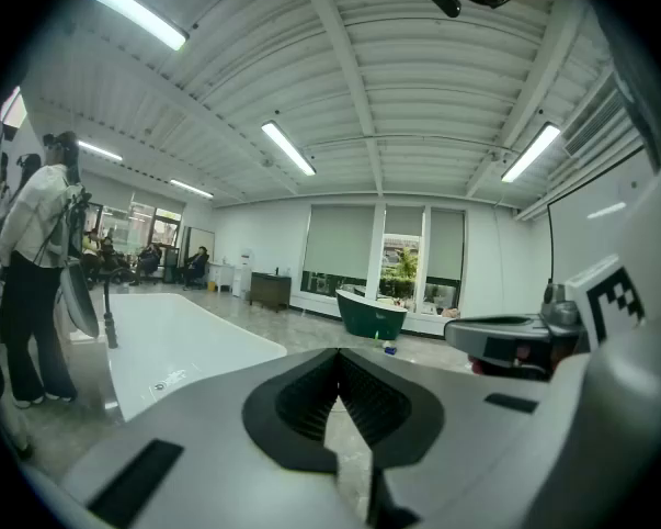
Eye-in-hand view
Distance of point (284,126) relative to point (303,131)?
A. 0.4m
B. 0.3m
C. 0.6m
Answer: B.
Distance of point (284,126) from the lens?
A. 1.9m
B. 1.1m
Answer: A.
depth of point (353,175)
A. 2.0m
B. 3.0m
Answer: B.
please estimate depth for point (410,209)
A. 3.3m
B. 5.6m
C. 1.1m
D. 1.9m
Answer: A.
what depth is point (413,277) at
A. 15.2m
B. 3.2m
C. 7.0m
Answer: B.
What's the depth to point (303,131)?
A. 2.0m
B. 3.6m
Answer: A.
